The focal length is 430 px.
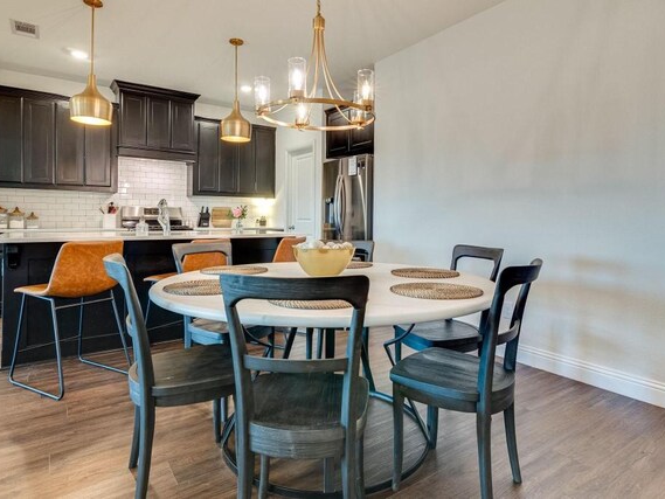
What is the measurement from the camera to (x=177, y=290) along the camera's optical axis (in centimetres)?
163

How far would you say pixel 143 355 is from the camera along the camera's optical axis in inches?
54.9

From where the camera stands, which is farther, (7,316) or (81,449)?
(7,316)

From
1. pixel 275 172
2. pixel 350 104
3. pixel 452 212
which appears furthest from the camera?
pixel 275 172

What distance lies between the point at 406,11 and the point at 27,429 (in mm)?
3572

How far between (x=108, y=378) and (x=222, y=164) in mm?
3912

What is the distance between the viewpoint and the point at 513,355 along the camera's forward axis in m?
1.64

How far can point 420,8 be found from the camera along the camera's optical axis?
3249 millimetres

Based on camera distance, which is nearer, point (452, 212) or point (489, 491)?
point (489, 491)

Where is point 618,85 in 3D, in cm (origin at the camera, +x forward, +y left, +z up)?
(252, -171, 98)

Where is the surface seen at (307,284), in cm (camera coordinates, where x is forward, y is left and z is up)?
(107, 6, -9)

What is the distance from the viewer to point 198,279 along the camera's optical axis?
1.87 metres

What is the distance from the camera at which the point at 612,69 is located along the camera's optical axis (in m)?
2.55

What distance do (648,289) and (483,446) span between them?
5.61 feet

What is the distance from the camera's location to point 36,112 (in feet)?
15.8

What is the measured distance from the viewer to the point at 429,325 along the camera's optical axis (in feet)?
7.36

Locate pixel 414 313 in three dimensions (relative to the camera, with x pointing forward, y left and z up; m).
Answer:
(1.30, -0.25, -0.19)

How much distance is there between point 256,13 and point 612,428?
3.62 meters

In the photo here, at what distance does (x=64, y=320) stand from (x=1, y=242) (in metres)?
0.70

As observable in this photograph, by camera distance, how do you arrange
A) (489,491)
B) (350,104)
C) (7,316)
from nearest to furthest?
(489,491), (350,104), (7,316)

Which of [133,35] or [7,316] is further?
[133,35]

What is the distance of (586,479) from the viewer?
1674 millimetres

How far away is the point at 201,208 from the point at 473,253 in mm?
4613
